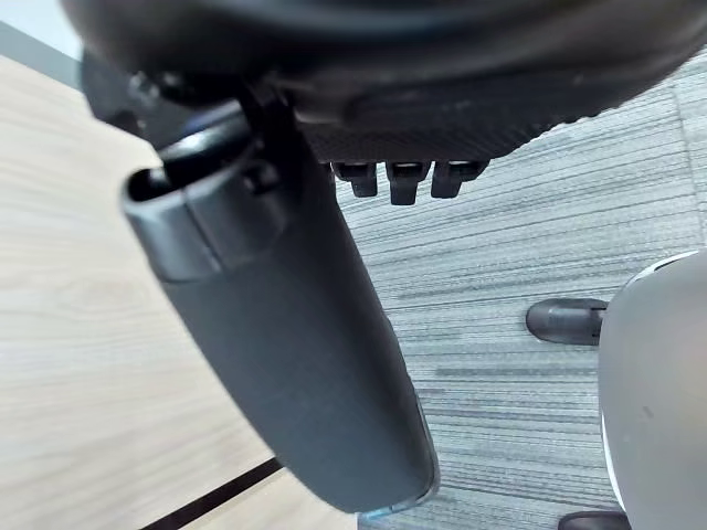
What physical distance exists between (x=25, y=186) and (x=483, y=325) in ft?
1.969

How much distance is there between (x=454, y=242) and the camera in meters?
0.611

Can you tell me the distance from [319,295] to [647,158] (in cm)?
63.3

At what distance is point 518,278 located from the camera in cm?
55.5

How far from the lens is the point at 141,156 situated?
1.181 feet

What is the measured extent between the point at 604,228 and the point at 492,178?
189mm

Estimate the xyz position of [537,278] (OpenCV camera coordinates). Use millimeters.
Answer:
(288, 18, 542)

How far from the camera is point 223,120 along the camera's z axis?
0.045 m

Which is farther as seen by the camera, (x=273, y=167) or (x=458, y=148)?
(x=458, y=148)

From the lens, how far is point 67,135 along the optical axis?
0.998 ft

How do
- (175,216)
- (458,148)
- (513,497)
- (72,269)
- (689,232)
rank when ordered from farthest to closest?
1. (513,497)
2. (689,232)
3. (72,269)
4. (458,148)
5. (175,216)

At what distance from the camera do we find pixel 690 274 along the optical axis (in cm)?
16.0

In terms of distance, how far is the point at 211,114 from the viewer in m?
0.045

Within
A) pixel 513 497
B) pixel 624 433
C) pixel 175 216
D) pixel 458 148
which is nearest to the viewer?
pixel 175 216

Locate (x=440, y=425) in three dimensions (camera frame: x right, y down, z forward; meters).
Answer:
(0.143, 0.281, 0.594)

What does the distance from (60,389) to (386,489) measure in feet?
1.115

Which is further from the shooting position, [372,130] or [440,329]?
[440,329]

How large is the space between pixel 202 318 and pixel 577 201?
1.994 feet

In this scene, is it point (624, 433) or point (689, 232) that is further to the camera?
point (689, 232)

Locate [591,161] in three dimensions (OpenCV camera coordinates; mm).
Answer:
(361, -166, 520)

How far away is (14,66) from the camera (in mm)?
268

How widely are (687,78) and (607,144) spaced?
0.438 ft

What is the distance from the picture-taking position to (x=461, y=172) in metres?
0.100
